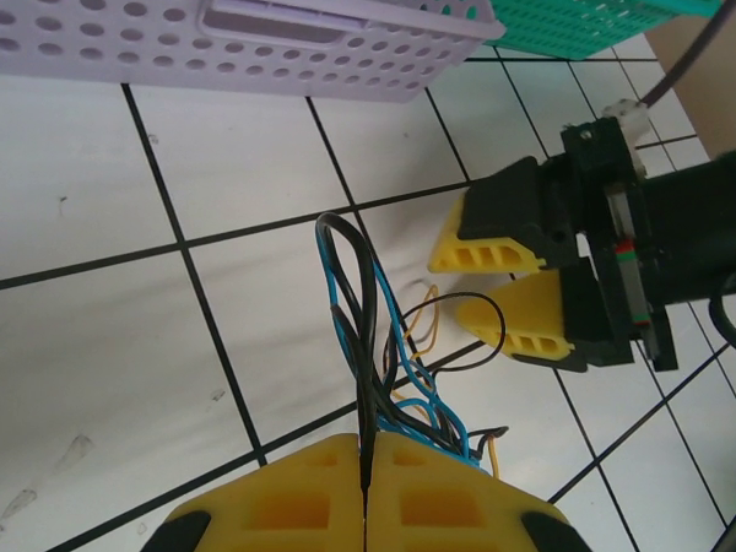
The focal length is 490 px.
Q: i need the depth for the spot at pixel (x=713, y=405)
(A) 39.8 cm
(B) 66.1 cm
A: A
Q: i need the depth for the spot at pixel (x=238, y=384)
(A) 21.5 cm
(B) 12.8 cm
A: A
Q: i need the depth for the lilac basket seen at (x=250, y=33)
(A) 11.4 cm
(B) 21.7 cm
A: B
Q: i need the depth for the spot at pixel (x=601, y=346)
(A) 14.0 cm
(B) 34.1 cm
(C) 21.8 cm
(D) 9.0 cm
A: C
